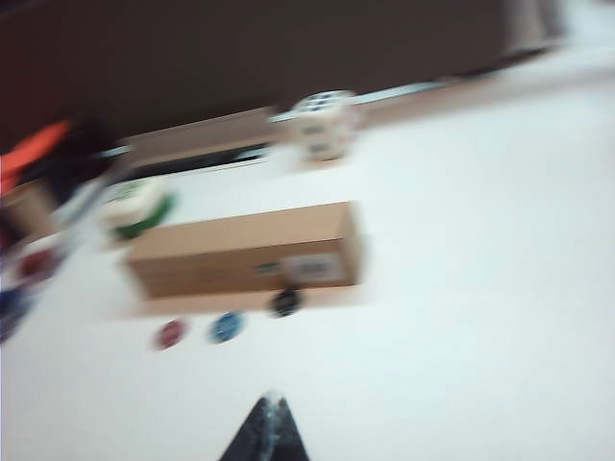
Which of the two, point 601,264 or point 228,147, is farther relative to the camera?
point 228,147

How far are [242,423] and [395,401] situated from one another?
0.136m

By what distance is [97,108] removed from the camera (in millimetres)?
954

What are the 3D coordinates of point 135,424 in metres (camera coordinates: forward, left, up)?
(0.423, 0.171, -0.189)

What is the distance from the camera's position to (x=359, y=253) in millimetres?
482

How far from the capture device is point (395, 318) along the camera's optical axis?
1.375 feet

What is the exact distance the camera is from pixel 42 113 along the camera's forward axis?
0.994 meters

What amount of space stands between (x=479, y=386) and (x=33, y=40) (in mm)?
1003

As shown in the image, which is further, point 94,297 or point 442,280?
point 94,297

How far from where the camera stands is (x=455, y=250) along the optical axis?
0.463m

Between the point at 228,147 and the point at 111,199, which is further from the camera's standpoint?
the point at 228,147

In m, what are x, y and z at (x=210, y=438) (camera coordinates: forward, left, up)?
(0.385, 0.090, -0.183)

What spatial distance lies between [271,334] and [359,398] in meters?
0.125

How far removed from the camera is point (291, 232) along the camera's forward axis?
468 millimetres

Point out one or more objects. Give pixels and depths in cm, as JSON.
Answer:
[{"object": "box", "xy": [245, 248], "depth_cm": 47.3}, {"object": "blue chip", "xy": [228, 327], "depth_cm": 48.3}, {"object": "black chip", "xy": [285, 303], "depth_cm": 48.3}]

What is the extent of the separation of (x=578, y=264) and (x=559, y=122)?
10.21 inches

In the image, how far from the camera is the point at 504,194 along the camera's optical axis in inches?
19.87

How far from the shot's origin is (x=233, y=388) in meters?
0.419
